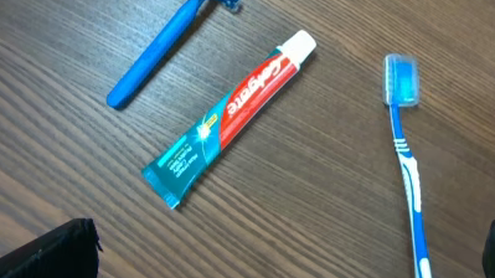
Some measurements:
Relative to the gripper, the toothpaste located at [227, 121] is on the left.
